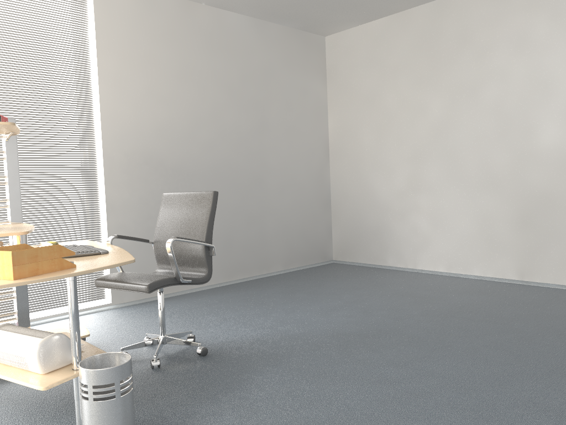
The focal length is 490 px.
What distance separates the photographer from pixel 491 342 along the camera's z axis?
10.4 feet

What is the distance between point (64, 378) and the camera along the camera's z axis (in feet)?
6.87

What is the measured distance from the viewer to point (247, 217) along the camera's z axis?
18.4ft

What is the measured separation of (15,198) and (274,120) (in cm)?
331

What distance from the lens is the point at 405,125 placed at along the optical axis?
567cm

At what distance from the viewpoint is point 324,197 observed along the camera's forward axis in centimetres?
649

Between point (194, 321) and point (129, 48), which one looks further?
point (129, 48)

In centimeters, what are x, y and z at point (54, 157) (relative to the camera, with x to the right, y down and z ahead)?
(-196, -47, 421)

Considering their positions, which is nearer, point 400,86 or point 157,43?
point 157,43

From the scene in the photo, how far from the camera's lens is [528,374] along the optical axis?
263cm

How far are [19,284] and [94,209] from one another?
2650 mm

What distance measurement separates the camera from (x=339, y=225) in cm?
650

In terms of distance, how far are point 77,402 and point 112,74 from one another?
3.17m

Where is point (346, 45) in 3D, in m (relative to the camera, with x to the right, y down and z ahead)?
(0.81, -2.11, 6.21)

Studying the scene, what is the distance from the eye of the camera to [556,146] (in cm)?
453

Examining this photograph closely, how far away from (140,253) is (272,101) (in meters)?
2.40

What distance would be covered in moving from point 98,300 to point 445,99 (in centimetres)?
409

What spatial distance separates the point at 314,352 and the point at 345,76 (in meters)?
4.15

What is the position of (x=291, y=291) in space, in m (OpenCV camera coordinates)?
(0.08, 0.79, 4.92)

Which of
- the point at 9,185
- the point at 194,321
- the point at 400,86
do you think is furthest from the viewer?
the point at 400,86

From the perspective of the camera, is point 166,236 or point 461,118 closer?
point 166,236

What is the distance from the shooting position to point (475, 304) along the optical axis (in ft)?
13.6

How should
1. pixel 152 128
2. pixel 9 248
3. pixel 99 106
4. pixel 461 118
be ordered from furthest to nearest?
pixel 461 118 → pixel 152 128 → pixel 99 106 → pixel 9 248
